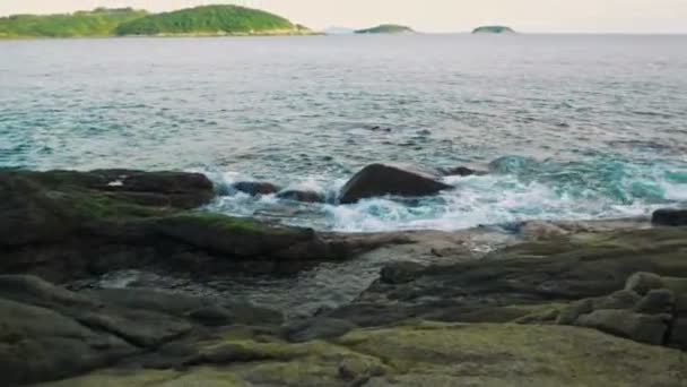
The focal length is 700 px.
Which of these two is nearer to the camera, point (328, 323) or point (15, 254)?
point (328, 323)

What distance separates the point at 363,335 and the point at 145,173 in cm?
1750

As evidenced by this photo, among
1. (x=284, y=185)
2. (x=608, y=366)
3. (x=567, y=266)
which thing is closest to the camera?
(x=608, y=366)

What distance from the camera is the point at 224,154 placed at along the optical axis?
39.4 m

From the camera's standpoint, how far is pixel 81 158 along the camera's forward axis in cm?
3803

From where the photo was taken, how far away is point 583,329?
10781 millimetres

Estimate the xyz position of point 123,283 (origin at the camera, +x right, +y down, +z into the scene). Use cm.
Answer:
(-594, 243, 1883)

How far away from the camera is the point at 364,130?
47438 mm

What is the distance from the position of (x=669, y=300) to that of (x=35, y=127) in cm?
4634

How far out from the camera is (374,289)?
1656 cm

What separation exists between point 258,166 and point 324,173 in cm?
392

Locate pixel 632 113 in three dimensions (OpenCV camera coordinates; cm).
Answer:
(2235, -617, 5391)

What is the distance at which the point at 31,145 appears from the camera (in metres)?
41.8

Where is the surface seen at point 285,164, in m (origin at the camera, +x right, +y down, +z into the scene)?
(-3.03, -1.50, 36.31)

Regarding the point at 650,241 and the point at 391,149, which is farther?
the point at 391,149

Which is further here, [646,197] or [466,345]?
[646,197]

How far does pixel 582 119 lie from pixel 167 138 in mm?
29772

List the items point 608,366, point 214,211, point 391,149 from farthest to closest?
point 391,149 > point 214,211 > point 608,366

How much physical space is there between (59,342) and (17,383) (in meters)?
0.96

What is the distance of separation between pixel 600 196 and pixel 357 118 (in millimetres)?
27098

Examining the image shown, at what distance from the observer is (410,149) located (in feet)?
132

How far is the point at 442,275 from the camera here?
53.6 ft

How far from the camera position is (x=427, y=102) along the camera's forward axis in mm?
63156
